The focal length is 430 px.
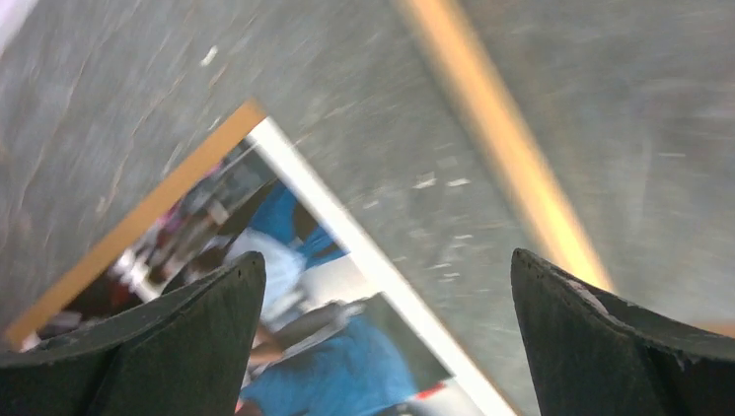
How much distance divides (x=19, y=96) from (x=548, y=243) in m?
0.458

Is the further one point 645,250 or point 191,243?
point 191,243

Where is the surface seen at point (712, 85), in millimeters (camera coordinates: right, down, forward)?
(253, -90, 294)

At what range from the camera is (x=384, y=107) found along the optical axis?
0.332 metres

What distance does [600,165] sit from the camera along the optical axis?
0.310m

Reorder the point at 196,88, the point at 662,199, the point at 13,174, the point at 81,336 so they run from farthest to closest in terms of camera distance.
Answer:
the point at 13,174 > the point at 196,88 > the point at 662,199 > the point at 81,336

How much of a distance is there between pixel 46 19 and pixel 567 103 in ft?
1.416

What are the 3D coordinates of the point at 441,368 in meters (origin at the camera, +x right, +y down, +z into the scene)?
(0.060, 0.128, 0.338)

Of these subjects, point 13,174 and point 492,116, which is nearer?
point 492,116

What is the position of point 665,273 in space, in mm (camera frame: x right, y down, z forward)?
(226, 50, 308)

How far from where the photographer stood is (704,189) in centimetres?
30.0

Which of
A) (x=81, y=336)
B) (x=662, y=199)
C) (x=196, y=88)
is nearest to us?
(x=81, y=336)

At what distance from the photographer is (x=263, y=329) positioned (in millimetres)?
359

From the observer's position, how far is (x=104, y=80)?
0.366 metres

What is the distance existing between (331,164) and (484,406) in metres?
0.229

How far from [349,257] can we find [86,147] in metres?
0.244

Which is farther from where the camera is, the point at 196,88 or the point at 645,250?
the point at 196,88

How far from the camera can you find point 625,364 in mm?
73

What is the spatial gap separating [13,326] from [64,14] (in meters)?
0.276

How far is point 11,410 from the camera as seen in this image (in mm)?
54

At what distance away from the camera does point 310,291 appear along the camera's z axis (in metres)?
0.350

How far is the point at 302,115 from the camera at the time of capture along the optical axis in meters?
0.342

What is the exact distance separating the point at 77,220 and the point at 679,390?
0.435 m
